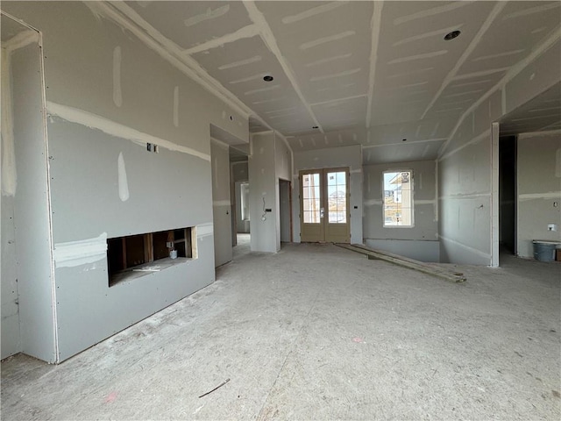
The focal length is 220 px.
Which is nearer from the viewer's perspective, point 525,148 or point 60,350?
point 60,350

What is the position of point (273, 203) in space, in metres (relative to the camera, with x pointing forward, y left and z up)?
(5.73, 0.17, 0.17)

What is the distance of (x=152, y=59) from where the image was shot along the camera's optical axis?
2570 millimetres

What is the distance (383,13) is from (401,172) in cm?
679

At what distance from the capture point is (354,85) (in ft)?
12.1

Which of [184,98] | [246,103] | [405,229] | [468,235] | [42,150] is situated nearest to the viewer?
[42,150]

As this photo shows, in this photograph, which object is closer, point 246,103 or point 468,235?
point 246,103

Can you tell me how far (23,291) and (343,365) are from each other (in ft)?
8.72

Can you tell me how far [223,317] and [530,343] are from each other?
2828mm

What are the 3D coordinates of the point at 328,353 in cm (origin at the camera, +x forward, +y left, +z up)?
(182, -39, -117)

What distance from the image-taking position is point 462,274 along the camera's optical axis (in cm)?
360

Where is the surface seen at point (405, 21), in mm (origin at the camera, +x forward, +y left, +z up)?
(2375, -1334, 2017)

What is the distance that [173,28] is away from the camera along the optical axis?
238 cm

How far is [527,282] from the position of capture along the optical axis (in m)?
3.33

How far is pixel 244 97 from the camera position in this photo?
156 inches

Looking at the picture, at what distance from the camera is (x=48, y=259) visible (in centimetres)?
173

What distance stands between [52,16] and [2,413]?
9.05 feet

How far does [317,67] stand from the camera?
125 inches

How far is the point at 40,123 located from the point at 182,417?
2.30m

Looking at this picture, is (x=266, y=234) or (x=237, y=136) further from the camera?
(x=266, y=234)

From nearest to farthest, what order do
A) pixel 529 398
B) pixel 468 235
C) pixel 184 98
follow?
pixel 529 398
pixel 184 98
pixel 468 235

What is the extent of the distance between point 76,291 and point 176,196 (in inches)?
54.1

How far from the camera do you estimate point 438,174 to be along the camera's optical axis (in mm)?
7539
